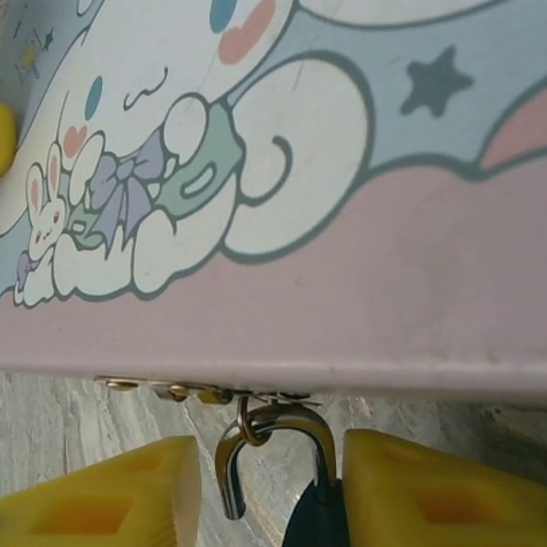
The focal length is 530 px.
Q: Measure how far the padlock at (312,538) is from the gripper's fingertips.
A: 1.5 cm
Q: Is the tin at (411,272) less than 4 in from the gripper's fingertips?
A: yep
